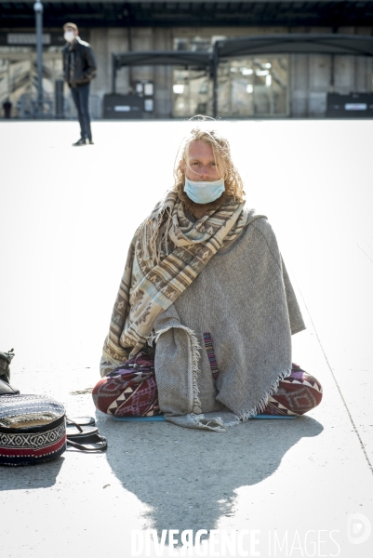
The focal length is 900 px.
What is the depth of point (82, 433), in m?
3.529
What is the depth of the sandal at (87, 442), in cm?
347.7
